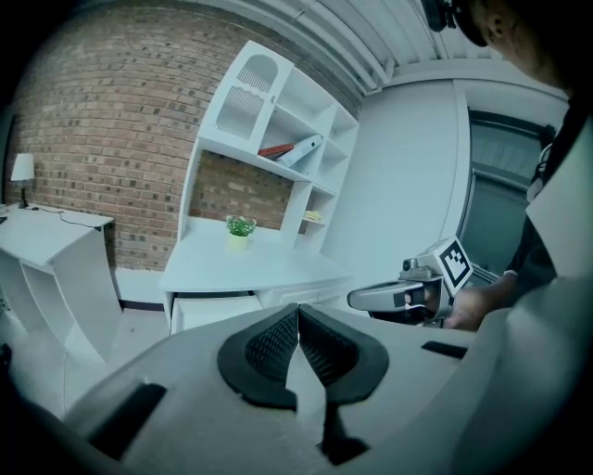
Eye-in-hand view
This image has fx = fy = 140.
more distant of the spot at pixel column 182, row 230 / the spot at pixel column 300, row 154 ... the spot at pixel column 300, row 154
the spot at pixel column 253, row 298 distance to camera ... 601 mm
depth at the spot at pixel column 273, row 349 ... 67 mm
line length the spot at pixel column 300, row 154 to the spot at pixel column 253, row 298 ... 842 mm
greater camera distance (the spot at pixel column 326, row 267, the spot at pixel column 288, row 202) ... the spot at pixel column 288, row 202
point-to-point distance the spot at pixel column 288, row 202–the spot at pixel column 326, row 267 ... 582 mm
